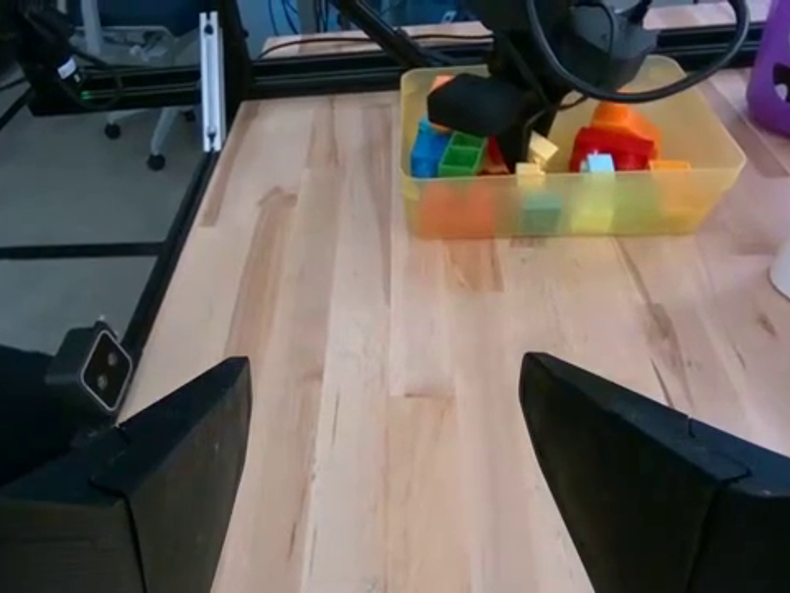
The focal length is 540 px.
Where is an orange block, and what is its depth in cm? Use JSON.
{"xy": [616, 117], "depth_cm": 46.0}
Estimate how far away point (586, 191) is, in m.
0.411
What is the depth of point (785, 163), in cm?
47.8
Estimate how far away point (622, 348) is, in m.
0.364
